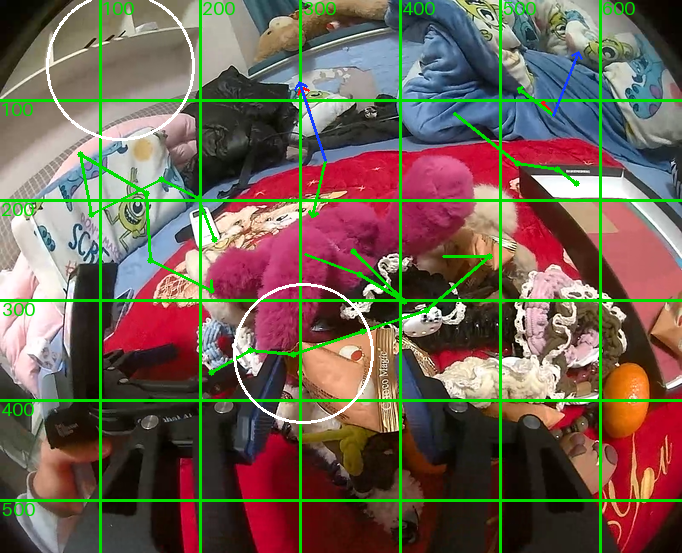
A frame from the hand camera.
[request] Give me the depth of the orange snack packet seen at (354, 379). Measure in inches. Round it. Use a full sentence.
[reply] Measured from the camera, the orange snack packet seen at (354, 379) is 4 inches away.
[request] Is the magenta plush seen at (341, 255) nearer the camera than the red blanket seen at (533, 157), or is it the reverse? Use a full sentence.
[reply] Out of the magenta plush seen at (341, 255) and the red blanket seen at (533, 157), closest to the camera is the magenta plush.
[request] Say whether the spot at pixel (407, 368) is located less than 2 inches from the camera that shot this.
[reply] no
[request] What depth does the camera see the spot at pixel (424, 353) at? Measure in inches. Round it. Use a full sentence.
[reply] Seen from the camera, the spot at pixel (424, 353) lies at a depth of 5 inches.
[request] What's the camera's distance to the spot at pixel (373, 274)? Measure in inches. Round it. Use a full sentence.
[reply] Looking through the camera, the spot at pixel (373, 274) is about 5 inches away.
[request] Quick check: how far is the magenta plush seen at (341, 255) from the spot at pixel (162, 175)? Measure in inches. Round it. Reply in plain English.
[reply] Straight-line distance, the magenta plush seen at (341, 255) to the spot at pixel (162, 175): 34 inches.
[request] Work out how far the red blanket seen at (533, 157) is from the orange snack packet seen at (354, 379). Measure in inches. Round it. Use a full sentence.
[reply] The actual distance between the red blanket seen at (533, 157) and the orange snack packet seen at (354, 379) is close to 20 inches.
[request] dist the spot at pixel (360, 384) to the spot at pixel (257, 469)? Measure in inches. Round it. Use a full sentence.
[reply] Measured in 3D, the distance from the spot at pixel (360, 384) to the spot at pixel (257, 469) is 4 inches.
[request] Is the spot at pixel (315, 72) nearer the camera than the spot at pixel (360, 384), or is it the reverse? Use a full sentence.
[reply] Between the spot at pixel (315, 72) and the spot at pixel (360, 384), the lens is nearest to the spot at pixel (360, 384).
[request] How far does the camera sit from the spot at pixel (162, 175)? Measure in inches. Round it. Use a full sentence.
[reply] The distance between the lens and the spot at pixel (162, 175) is 26 inches.
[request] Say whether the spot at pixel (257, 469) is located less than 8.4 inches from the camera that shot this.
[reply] yes
